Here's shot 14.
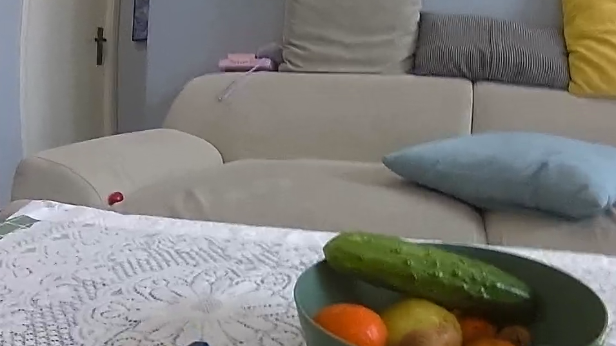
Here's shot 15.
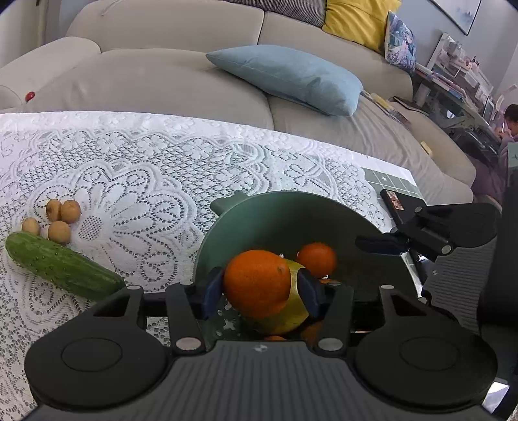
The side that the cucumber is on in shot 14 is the right.
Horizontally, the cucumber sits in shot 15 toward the left.
